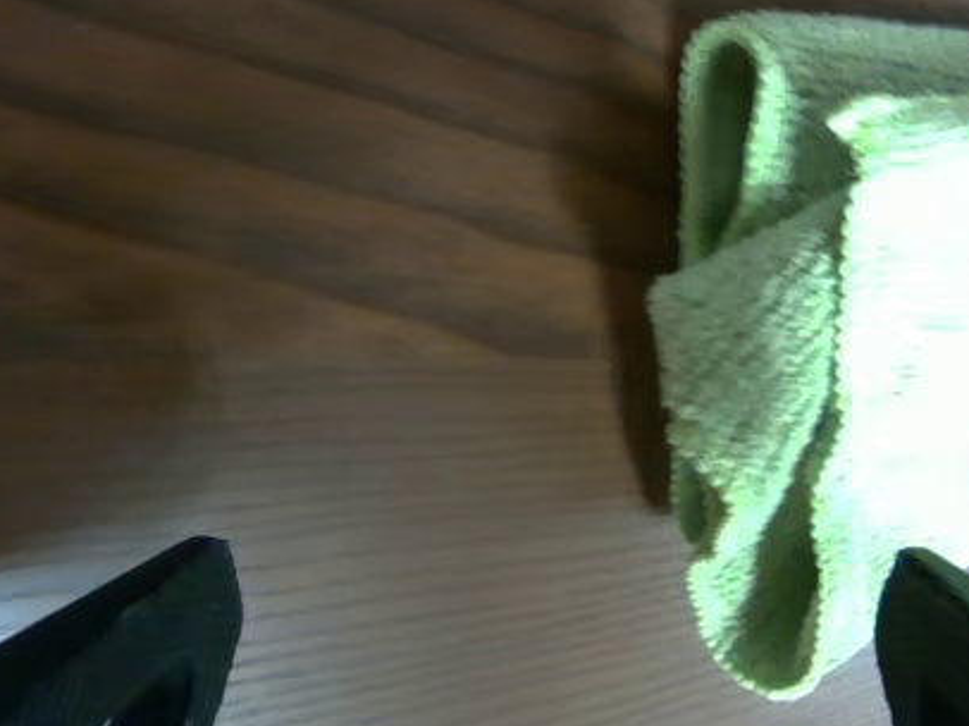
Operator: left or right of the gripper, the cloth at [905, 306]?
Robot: right
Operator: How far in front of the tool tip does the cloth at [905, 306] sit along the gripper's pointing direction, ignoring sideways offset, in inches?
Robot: 2
